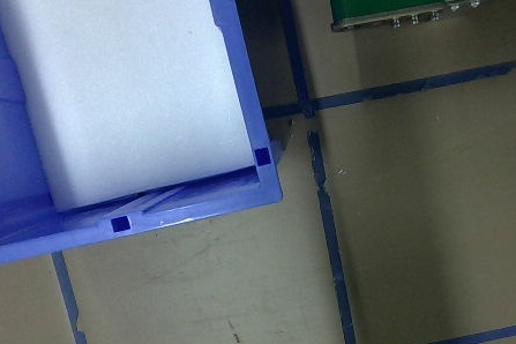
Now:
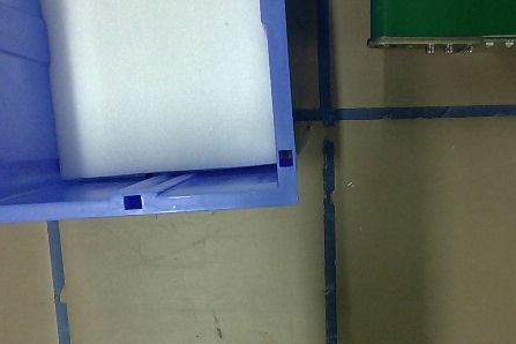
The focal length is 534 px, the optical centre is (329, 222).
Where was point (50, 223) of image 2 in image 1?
[55, 256]
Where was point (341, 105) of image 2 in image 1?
[318, 94]
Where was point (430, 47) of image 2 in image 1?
[395, 21]
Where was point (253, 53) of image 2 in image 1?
[221, 57]
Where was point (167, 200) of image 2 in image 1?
[155, 216]
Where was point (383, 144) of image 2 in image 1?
[367, 126]
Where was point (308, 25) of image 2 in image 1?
[272, 20]
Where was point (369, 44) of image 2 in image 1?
[334, 28]
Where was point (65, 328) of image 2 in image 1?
out of view
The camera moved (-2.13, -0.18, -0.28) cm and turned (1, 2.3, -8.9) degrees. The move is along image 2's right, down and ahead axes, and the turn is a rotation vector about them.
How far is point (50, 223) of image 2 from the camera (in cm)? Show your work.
In image 1: (55, 256)
Lens distortion: small
Without the rotation = (55, 256) rotated by (-1, -2.3, 8.9) degrees = (24, 221)
Shift in x = 24 - 50 = -26 px
Pixels from centre = 24 - 329 = -305 px
Depth = (focal length × move right - pixels from centre × move ahead) / shift = (534 × (-2.13) - (-305) × (-0.28)) / (-26) = (-1137.42 - 85.4) / (-26) = -1222.82 / (-26) = 47.0 cm
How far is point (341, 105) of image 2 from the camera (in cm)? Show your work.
In image 1: (318, 94)
Lens distortion: small
Without the rotation = (318, 94) rotated by (-1, -2.3, 8.9) degrees = (316, 102)
Shift in x = 316 - 341 = -25 px
Pixels from centre = 316 - 329 = -13 px
Depth = (focal length × move right - pixels from centre × move ahead) / shift = (534 × (-2.13) - (-13) × (-0.28)) / (-25) = (-1137.42 - 3.64) / (-25) = -1141.06 / (-25) = 45.6 cm
